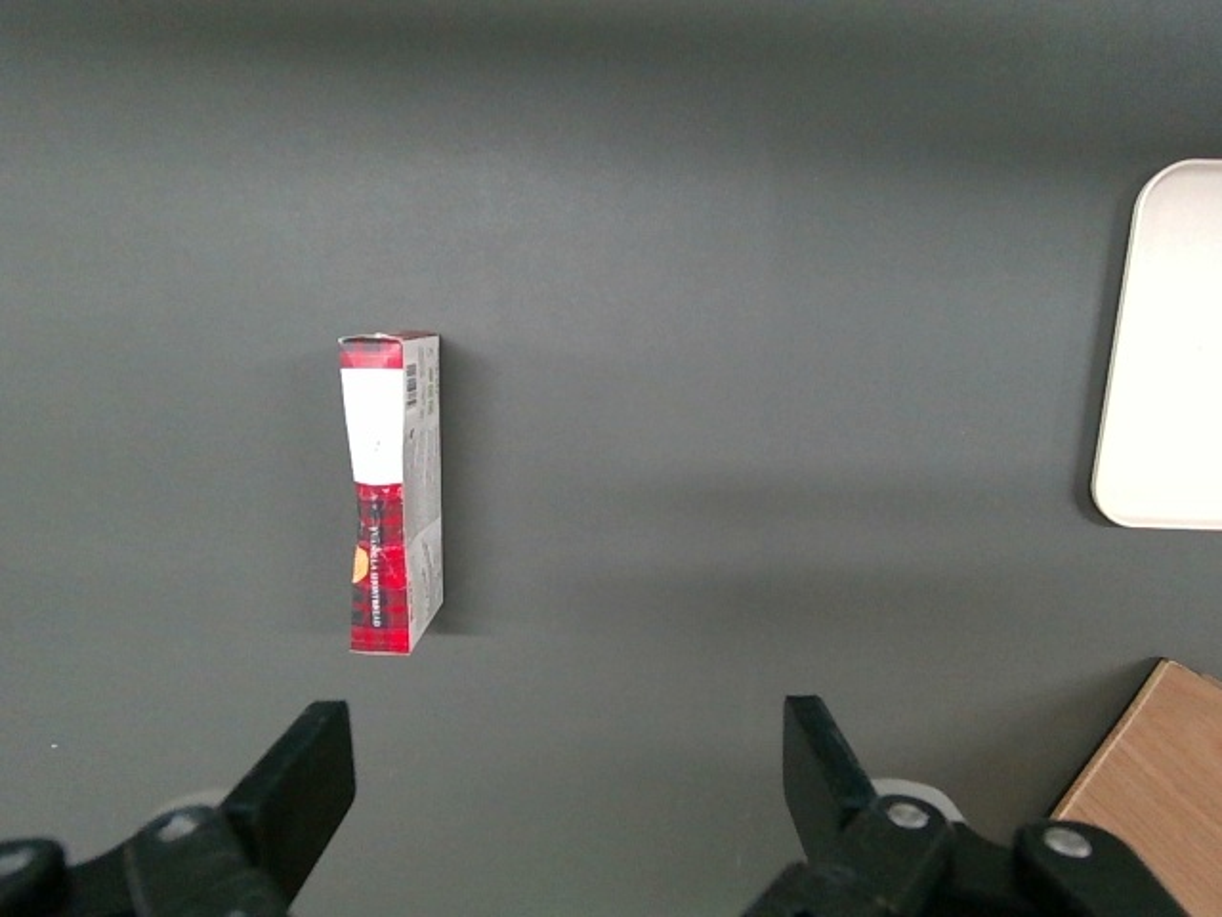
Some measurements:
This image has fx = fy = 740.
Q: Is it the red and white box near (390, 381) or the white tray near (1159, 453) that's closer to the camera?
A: The red and white box
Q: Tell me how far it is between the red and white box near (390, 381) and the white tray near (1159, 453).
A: 55.2 cm
